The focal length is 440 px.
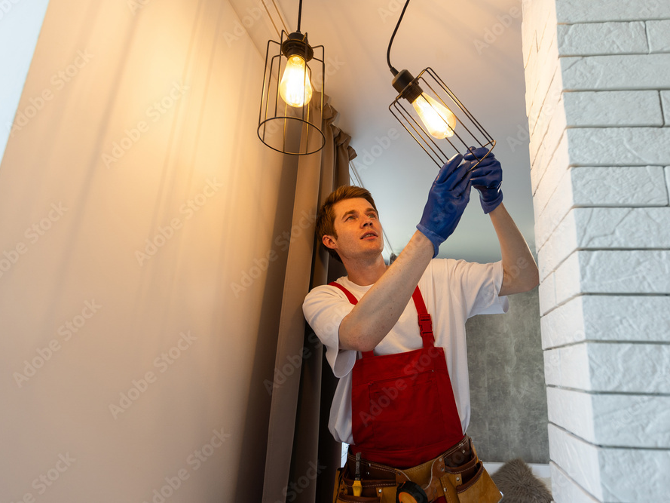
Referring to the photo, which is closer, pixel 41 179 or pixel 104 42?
pixel 41 179

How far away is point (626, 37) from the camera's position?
0.62 metres

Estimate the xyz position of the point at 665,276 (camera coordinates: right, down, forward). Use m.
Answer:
(0.41, 0.03, 0.54)

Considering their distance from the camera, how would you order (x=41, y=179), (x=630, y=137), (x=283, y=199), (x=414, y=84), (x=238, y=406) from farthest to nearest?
(x=283, y=199) → (x=238, y=406) → (x=414, y=84) → (x=41, y=179) → (x=630, y=137)

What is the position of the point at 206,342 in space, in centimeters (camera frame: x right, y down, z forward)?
(-35, 25, 122)

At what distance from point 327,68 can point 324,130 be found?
251mm

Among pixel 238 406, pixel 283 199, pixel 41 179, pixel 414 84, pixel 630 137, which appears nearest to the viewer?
pixel 630 137

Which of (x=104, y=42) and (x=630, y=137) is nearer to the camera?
(x=630, y=137)

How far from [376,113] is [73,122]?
5.05 feet

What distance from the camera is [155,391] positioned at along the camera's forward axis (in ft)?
3.28

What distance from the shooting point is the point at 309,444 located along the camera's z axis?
1.55m

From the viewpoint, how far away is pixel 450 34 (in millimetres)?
1598

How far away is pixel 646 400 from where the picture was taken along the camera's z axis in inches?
20.1

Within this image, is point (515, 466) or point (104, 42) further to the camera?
point (515, 466)

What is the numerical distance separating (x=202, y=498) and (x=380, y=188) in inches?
85.2

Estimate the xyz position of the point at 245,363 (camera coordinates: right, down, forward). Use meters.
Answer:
(-0.29, 0.37, 1.43)

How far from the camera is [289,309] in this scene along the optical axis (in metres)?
1.53

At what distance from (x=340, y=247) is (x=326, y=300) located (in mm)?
337

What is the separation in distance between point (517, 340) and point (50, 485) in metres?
4.69

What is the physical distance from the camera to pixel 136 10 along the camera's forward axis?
99cm

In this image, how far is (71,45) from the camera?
79 centimetres

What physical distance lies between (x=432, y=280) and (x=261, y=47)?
1.08 m

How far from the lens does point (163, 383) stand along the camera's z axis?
3.38 ft
